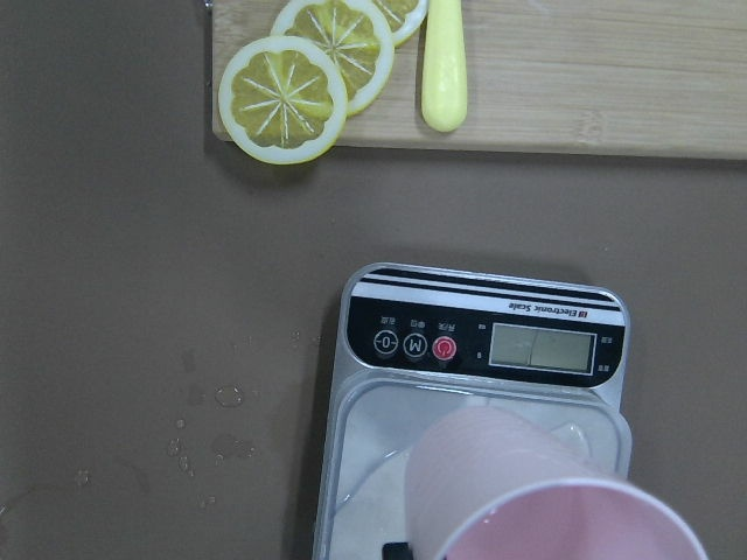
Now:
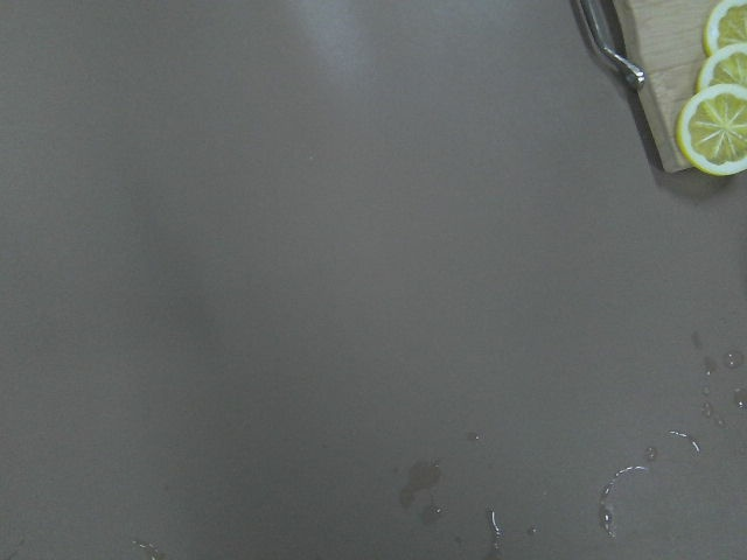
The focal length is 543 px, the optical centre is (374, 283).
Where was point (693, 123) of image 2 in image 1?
[242, 79]
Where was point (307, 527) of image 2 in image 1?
out of view
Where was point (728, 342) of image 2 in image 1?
[231, 375]
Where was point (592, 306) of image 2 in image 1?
[64, 279]
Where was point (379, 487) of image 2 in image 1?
out of view
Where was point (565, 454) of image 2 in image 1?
out of view
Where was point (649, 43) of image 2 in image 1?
out of view
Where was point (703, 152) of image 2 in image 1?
[245, 123]
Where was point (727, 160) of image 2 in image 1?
[275, 143]
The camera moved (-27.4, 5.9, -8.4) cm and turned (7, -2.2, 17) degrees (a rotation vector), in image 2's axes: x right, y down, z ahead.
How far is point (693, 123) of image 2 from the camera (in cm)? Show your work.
In image 1: (242, 79)
Lens distortion: small
With the camera's turn undone = (242, 79) rotated by (-7, 2.2, -17) degrees = (226, 194)
Disparity in x = 226 - 693 = -467 px
Pixels from centre = 226 - 374 = -148 px
Depth = (focal length × move right - pixels from centre × move ahead) / disparity = (543 × (-27.4) - (-148) × (-8.4)) / (-467) = (-14878.2 - 1243.2) / (-467) = -16121.4 / (-467) = 34.5 cm
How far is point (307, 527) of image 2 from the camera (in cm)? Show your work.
In image 1: out of view, so can't triangulate
Depth ≈ 33.0 cm
